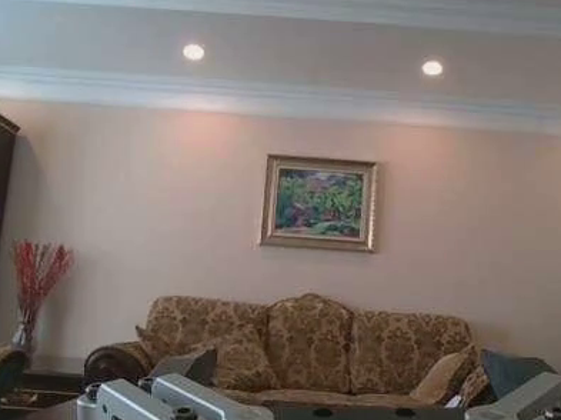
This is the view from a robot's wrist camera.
Query: The spot at (497, 0) is how far from the camera (m)? No need to be exact. Digits only.
Result: 3.0
Query: How far away does the spot at (20, 300) sit from the point where this was shot (m)? No need to be exact. Digits only.
Result: 3.8
Query: Quick sanity check: the spot at (376, 150) more than 8 metres out from the camera?
Result: Nope.
Query: Based on this photo, what's the distance between the spot at (143, 155) and the spot at (20, 300) (m)? No need to be exact. Digits only.
Result: 1.3
Query: Compute the depth of the spot at (56, 117) in camera coordinates. Measure in m. No need to be exact. Digits only.
Result: 4.2
Query: Distance of the spot at (36, 162) from the lens (m)? No need to be exact. Digits only.
Result: 4.1
